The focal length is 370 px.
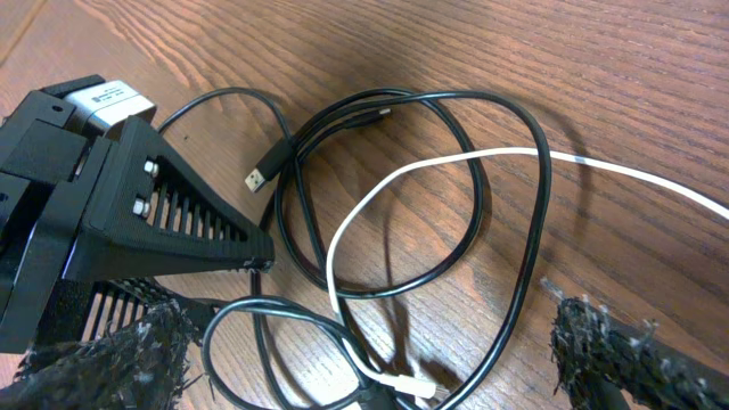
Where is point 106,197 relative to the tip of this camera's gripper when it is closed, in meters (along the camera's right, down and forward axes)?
(-0.079, -0.037, 0.019)

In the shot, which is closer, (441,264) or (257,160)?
(441,264)

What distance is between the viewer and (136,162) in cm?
12.9

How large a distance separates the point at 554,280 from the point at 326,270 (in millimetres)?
123

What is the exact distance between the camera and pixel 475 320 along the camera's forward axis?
0.595ft

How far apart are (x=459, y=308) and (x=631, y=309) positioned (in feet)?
0.238

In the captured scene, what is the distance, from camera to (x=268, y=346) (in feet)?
0.747

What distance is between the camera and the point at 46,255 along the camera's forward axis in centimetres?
10.2

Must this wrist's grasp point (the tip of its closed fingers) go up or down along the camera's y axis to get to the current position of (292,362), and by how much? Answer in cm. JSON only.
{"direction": "down", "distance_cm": 5.9}

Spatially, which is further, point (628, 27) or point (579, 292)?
point (628, 27)

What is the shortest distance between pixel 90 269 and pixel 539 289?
6.99 inches

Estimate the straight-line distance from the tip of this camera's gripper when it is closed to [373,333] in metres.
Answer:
0.113

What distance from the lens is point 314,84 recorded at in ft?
0.895

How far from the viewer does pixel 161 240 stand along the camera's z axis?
4.85 inches

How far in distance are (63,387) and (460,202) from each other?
177mm

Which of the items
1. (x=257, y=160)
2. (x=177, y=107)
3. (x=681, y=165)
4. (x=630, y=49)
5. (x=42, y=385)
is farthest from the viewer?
(x=177, y=107)

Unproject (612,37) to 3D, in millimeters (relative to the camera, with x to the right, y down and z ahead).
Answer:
(131, -87, 191)

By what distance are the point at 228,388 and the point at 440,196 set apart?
173 mm

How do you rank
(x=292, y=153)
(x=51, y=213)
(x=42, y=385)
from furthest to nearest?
1. (x=292, y=153)
2. (x=51, y=213)
3. (x=42, y=385)

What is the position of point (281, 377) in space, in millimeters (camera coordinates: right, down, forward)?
(-47, 103, 218)

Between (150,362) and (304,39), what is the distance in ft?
0.879

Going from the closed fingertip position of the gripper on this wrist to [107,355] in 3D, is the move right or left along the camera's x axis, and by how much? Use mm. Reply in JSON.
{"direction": "left", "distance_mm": 49}

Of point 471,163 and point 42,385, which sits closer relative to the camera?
point 42,385

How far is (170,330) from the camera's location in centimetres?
8.9

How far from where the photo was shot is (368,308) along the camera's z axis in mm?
207

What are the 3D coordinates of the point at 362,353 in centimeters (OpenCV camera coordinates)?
(0.1, 8.0, 19.7)

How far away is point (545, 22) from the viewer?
0.209m
